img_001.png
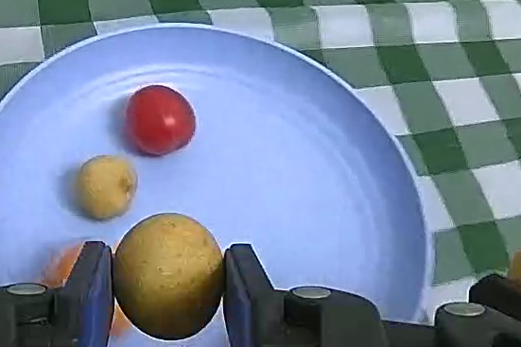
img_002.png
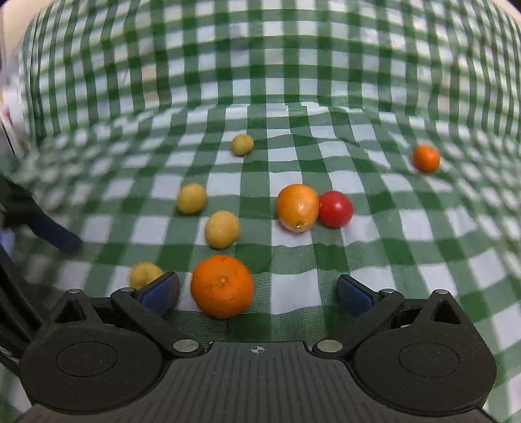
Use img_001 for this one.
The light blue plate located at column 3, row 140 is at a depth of 292 mm.
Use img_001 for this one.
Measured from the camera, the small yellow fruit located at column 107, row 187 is 283 mm away.
